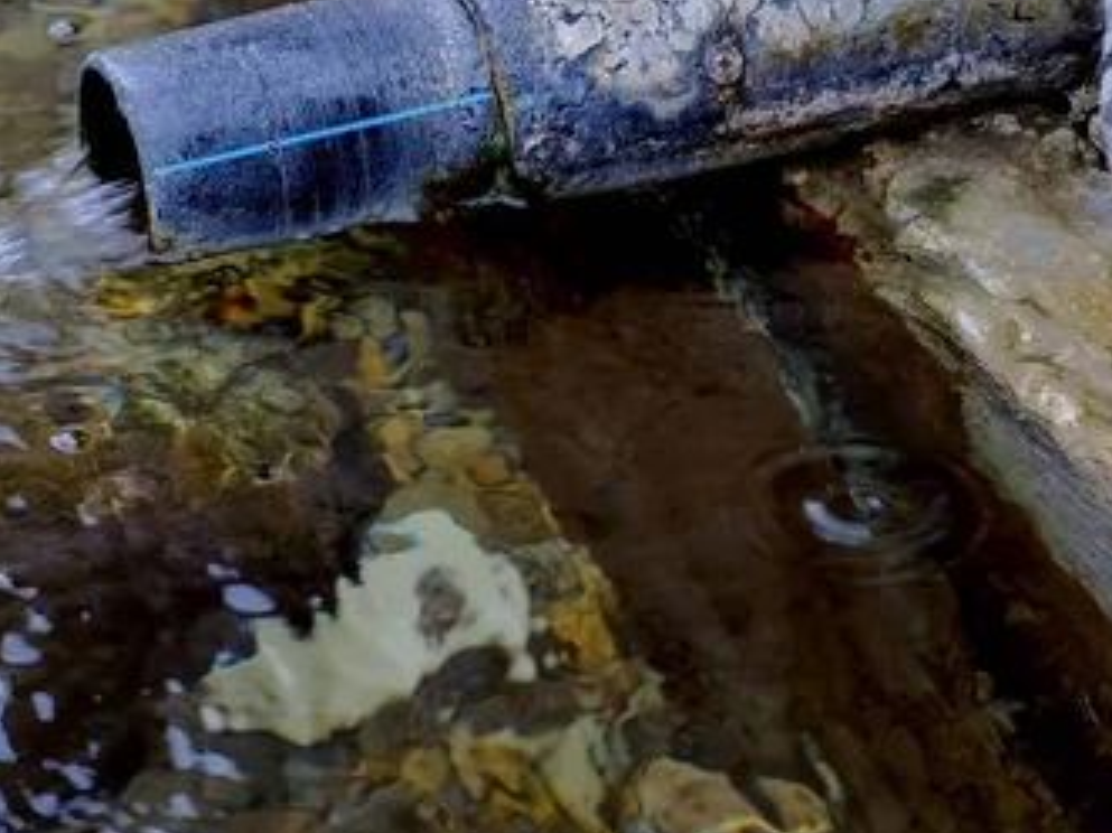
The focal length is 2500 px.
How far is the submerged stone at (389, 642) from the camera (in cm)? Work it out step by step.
Opposite edges: (201, 688), (529, 589)
Physical size ≈ 37.5 cm
Size in the image = √((529 - 201)² + (688 - 589)²) = 343 px
Depth = focal length · physical size / size in the image = 2500 · 37.5 / 343 = 273.3 cm
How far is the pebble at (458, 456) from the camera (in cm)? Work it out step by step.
Opposite edges: (417, 440), (512, 471)
Physical size ≈ 12.0 cm
Size in the image = √((512 - 417)² + (471 - 440)²) = 100 px
Depth = focal length · physical size / size in the image = 2500 · 12.0 / 100 = 300.0 cm
